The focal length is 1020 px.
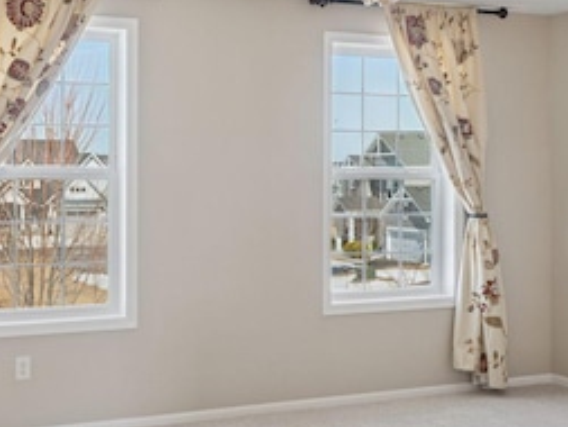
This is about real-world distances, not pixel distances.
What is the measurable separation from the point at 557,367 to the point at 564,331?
0.25 metres

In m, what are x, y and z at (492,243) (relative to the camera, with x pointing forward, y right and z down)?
(6.36, 1.30, 0.19)

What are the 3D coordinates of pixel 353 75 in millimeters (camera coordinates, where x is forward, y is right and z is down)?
(6180, 424, -844)

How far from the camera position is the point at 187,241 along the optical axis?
561 cm

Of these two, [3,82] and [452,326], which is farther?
[452,326]

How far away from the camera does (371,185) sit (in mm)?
6286

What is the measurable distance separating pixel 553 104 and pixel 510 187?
62 centimetres

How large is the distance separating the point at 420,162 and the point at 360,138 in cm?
49

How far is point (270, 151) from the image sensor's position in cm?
581

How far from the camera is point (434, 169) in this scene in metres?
6.47

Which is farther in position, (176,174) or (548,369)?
(548,369)

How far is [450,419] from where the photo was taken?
569 cm

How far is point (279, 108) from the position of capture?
5.82 m

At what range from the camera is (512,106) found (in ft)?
21.5

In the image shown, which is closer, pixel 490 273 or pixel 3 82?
pixel 3 82

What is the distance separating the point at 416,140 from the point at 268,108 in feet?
3.75

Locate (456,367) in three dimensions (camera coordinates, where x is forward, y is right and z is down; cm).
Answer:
(636, 107, 96)

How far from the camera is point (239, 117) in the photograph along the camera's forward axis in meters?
5.71

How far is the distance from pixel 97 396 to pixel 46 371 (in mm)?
316

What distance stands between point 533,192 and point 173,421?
279cm

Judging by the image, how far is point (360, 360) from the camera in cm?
611
